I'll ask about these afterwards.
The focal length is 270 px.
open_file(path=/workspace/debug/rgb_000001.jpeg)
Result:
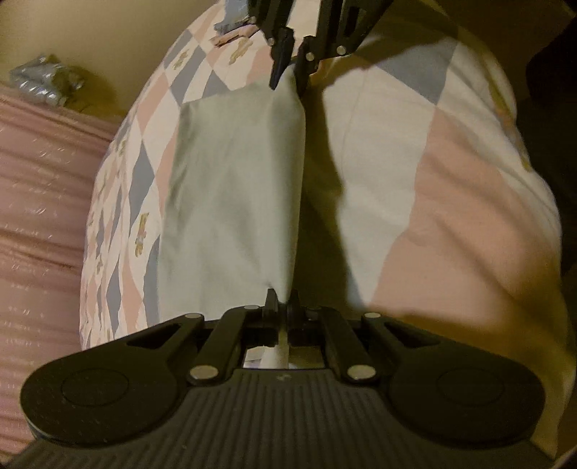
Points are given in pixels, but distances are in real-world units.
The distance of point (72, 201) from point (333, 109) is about 1.929 m.
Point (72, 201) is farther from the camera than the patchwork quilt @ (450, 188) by 1.301 m.
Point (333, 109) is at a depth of 0.192 m.
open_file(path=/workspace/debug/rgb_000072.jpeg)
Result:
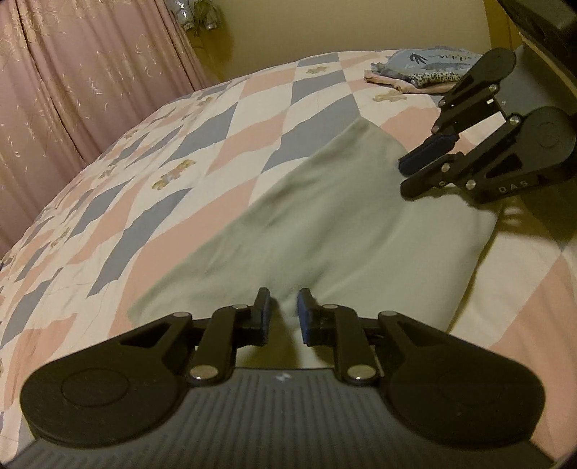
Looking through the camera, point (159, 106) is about 1.664 m away.
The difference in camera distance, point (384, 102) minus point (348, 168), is 0.123 m.
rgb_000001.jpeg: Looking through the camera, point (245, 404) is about 0.048 m away.
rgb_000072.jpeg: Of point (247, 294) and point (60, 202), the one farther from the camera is point (60, 202).
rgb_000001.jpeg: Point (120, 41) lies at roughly 1.274 m from the camera.
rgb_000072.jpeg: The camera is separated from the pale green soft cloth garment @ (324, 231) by 0.175 m.
